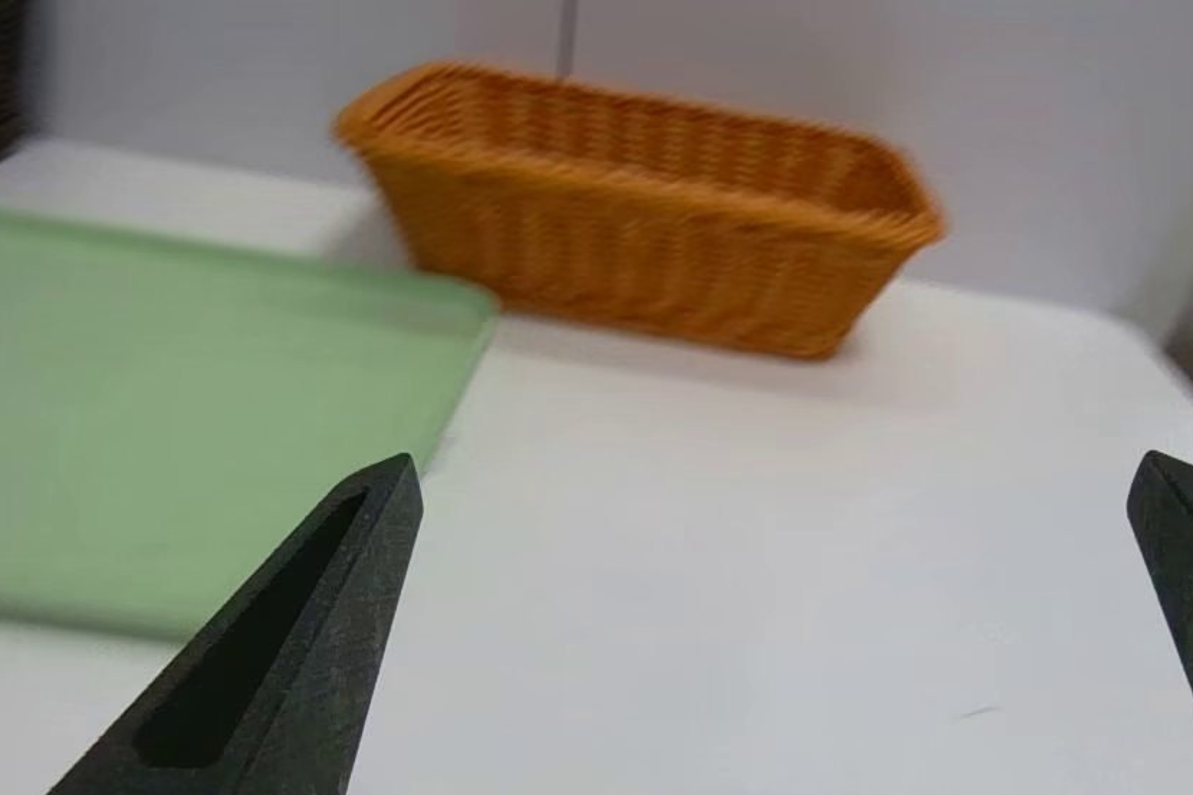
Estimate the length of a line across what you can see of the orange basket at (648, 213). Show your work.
Actual span ≈ 25.5 cm
Opposite edges: (363, 163), (905, 259)
Span in pixels = sqrt((905 - 363)^2 + (259 - 163)^2) = 550 px
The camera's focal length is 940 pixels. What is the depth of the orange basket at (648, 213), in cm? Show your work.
Depth = focal length * actual span / span in pixels = 940 * 25.5 / 550 = 43.6 cm
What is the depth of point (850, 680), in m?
0.304
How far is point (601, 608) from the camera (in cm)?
31.2
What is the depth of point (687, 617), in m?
0.316
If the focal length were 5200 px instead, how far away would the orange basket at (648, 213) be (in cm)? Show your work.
Depth = focal length * actual span / span in pixels = 5200 * 25.5 / 550 = 241.1 cm
